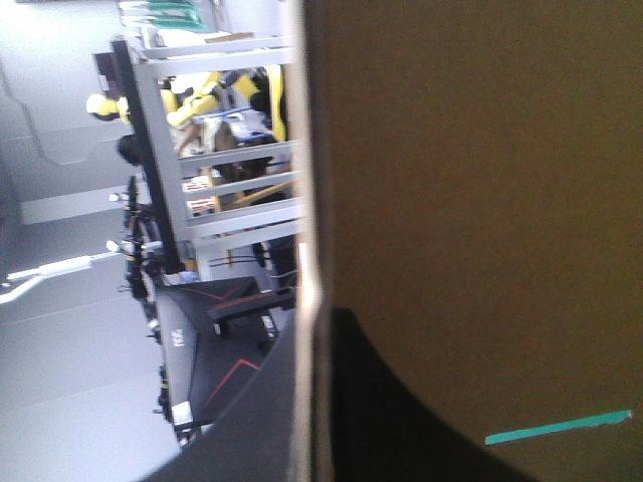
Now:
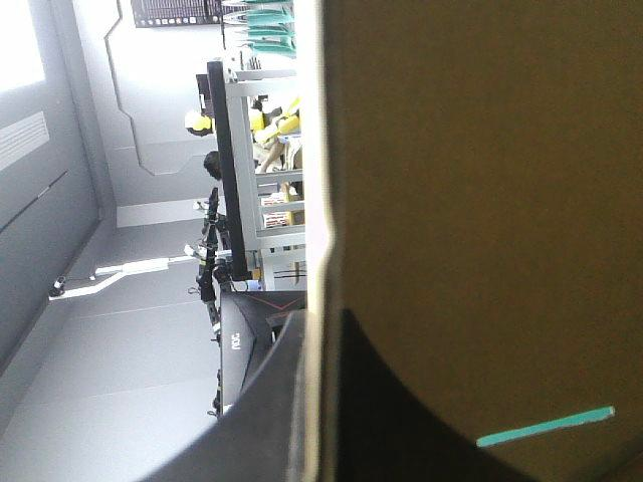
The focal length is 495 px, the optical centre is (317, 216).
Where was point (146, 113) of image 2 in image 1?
[40, 99]
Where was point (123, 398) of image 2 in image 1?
[55, 407]
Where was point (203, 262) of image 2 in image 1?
[131, 258]
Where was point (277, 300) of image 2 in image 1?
[217, 291]
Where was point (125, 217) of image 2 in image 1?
[30, 213]
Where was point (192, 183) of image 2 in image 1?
[102, 171]
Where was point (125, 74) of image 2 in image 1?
[11, 57]
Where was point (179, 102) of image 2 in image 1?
[78, 85]
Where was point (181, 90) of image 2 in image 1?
[78, 71]
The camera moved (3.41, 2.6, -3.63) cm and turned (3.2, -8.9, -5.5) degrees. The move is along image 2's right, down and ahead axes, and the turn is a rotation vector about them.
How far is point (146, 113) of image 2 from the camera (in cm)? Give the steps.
Same point in image 1: (40, 99)
Lens distortion: small
Corrected for the turn = (40, 99) rotated by (-3.2, 8.9, 5.5) degrees = (146, 114)
Shift in y = 114 - 113 = 1 px, too small to triangulate
Depth ~ 481.9 cm
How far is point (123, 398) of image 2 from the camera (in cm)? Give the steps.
Same point in image 1: (55, 407)
Lens distortion: small
Corrected for the turn = (55, 407) rotated by (-3.2, 8.9, 5.5) degrees = (125, 404)
Shift in y = 404 - 398 = 6 px, too small to triangulate
Depth ~ 320.7 cm
